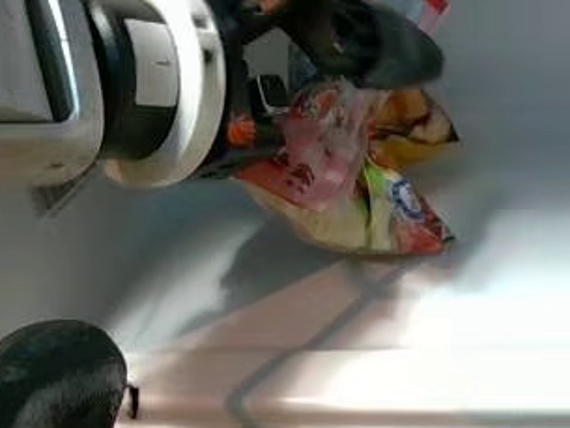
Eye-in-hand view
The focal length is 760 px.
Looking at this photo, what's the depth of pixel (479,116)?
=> From where the picture was taken, pixel (479,116) is about 0.383 metres away.
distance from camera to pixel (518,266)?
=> The camera is separated from pixel (518,266) by 0.291 metres.
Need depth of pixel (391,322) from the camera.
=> The depth at pixel (391,322) is 0.279 metres.
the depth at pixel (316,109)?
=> The depth of pixel (316,109) is 0.283 metres.
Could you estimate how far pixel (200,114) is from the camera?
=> Looking through the camera, pixel (200,114) is about 0.221 metres away.
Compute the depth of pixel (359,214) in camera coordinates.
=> The depth of pixel (359,214) is 0.312 metres.
